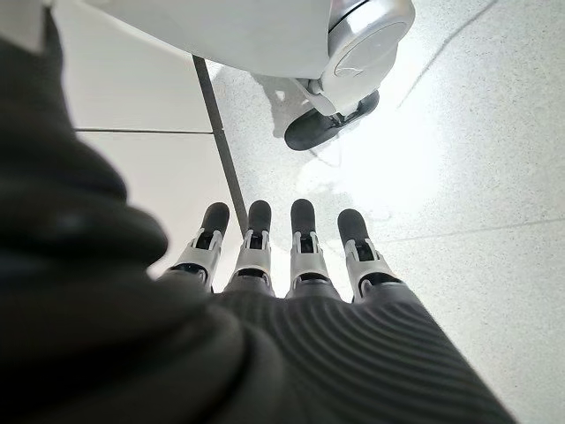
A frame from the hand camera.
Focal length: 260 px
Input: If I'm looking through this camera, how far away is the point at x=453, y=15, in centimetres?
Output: About 40.6 cm
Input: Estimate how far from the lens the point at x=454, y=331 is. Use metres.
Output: About 0.510 m
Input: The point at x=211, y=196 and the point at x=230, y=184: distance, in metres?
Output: About 0.089 m
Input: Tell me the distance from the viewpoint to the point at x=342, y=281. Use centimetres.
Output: About 55.3 cm
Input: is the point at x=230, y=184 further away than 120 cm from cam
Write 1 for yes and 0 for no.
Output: 0
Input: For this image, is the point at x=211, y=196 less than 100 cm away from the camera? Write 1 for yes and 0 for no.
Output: 1
